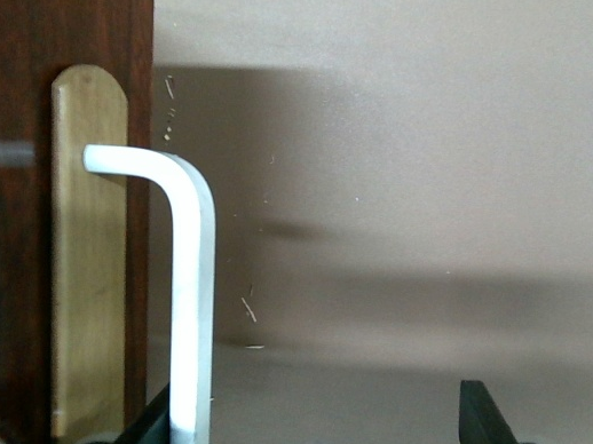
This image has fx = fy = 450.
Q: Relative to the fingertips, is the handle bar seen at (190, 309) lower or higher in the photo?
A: higher
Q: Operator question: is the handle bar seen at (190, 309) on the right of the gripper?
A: nope
